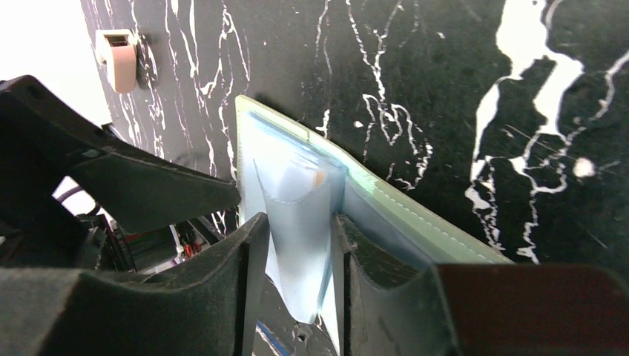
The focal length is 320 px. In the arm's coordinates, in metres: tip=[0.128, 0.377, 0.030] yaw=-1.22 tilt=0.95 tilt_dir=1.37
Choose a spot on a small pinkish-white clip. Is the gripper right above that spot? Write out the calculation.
Small pinkish-white clip: pixel (114, 40)
Where the gripper would land: (301, 218)
Error right in the picture: about -0.274 m
Error up in the picture: about 0.072 m
Picture right, in the arm's axes = (cos(yaw), sin(yaw)) = (cos(-1.22), sin(-1.22)) = (0.344, -0.939)
Picture up, in the arm's axes = (-sin(yaw), cos(yaw)) = (0.939, 0.344)
Move = error right * picture right + error up * picture up = -0.274 * (0.344, -0.939) + 0.072 * (0.939, 0.344) = (-0.027, 0.282) m
New position = tip + move = (0.128, 0.377) + (-0.027, 0.282) = (0.101, 0.659) m
Distance to move = sqrt((-0.027)^2 + 0.282^2) = 0.283 m
Lined up (within 0.02 m)? 0.283 >= 0.02, so no
